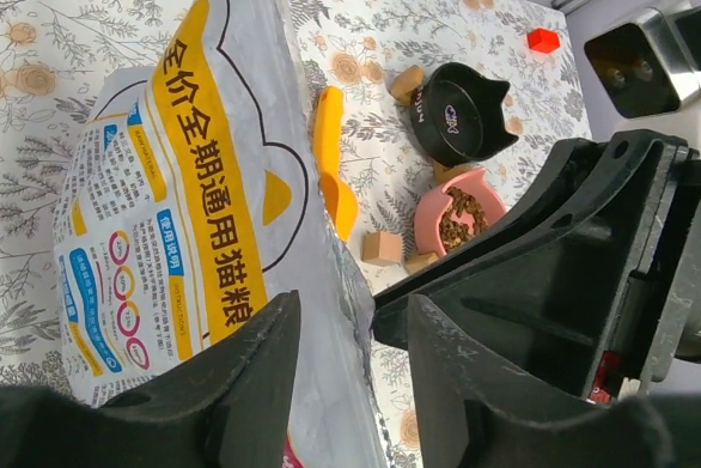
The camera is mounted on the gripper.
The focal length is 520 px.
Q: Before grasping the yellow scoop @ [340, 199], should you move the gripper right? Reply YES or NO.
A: NO
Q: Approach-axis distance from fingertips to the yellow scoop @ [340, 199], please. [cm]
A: approx. 25.9 centimetres
